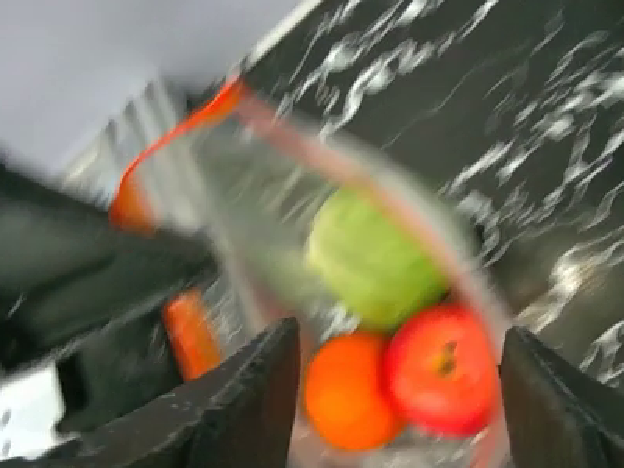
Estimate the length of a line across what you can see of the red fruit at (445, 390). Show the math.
Actual span ~ 7.5 cm
Edges: (420, 312), (461, 436)
Apparent span = sqrt((461 - 420)**2 + (436 - 312)**2) = 131 px
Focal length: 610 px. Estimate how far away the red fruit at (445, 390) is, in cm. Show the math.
Depth = focal length * actual span / apparent span = 610 * 7.5 / 131 = 34.9 cm
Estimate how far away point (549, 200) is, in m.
0.41
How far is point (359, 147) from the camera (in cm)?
48.0
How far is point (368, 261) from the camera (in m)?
0.36
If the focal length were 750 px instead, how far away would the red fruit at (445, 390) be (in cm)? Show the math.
Depth = focal length * actual span / apparent span = 750 * 7.5 / 131 = 42.9 cm
